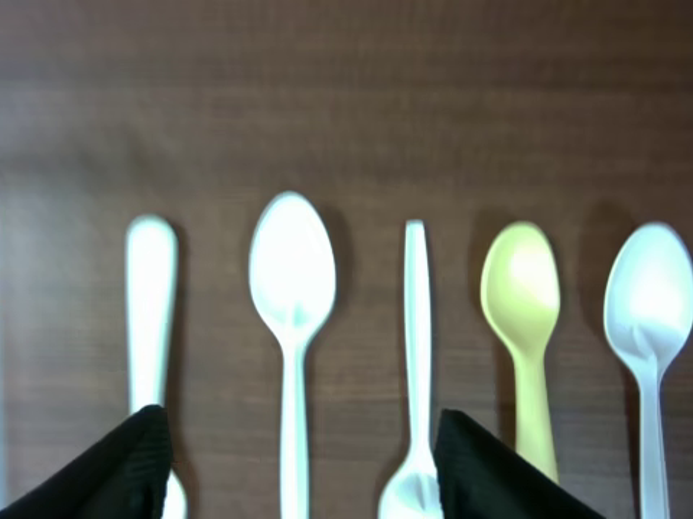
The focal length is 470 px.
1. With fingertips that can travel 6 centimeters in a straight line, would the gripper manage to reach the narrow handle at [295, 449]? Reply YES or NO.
NO
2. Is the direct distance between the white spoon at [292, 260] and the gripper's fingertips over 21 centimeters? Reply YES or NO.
NO
